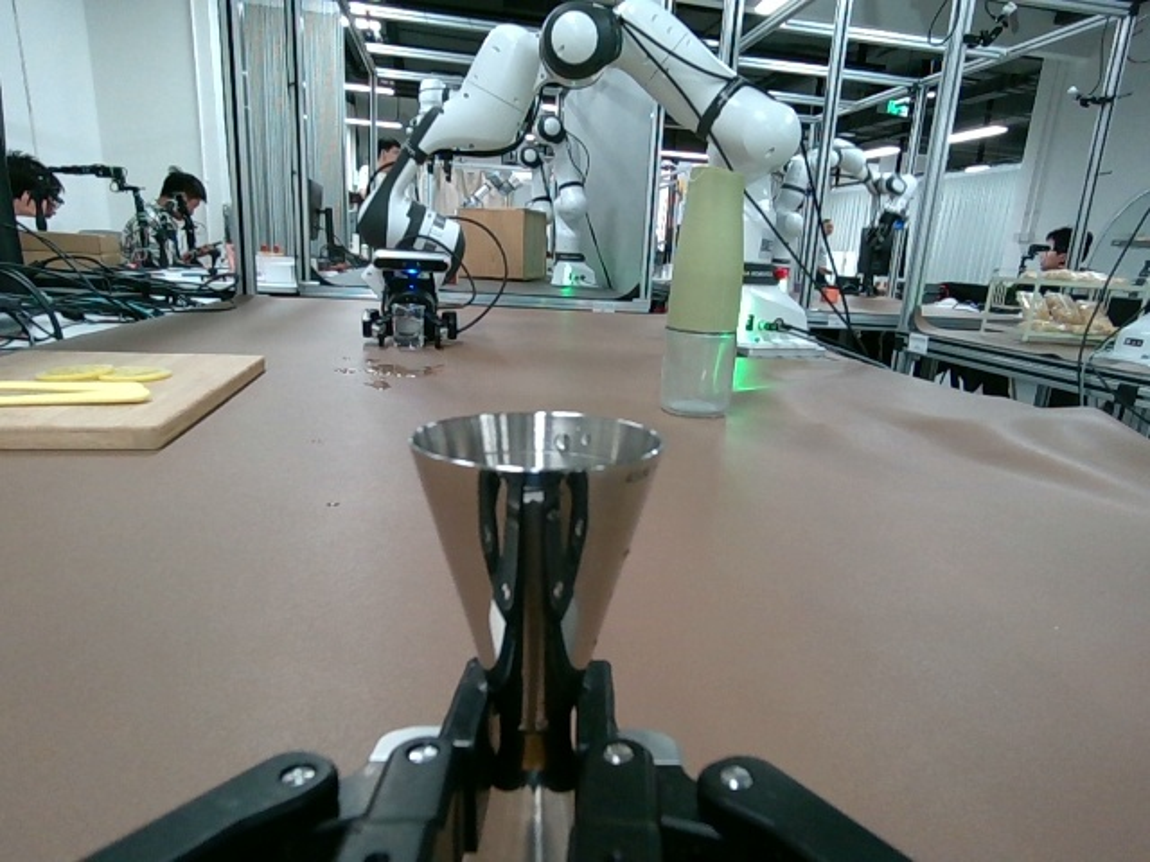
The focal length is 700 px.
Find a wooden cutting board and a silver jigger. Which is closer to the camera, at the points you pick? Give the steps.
Wooden cutting board: pixel (205, 378), depth ≈ 65.4 cm
Silver jigger: pixel (536, 494), depth ≈ 10.8 cm
Compare the depths: 10.8 < 65.4
Answer: silver jigger
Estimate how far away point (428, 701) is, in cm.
23.5
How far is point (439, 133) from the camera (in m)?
1.092
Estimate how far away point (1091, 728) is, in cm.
24.1
